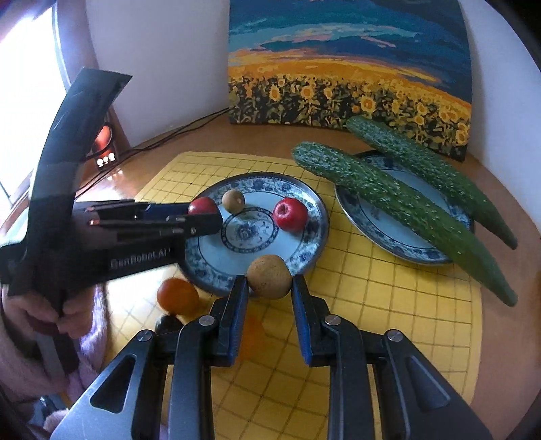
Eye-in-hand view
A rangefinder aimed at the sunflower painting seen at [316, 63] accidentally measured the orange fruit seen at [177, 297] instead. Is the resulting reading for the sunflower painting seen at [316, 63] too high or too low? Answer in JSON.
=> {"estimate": "too low"}
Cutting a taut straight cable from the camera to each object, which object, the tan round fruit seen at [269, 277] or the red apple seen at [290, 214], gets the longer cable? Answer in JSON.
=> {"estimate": "the red apple"}
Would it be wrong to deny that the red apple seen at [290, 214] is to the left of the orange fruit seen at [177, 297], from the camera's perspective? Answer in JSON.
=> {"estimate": "no"}
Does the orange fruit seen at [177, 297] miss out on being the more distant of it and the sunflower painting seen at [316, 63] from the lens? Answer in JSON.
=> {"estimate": "yes"}
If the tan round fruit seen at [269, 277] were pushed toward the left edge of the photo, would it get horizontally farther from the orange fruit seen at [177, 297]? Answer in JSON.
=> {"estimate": "no"}
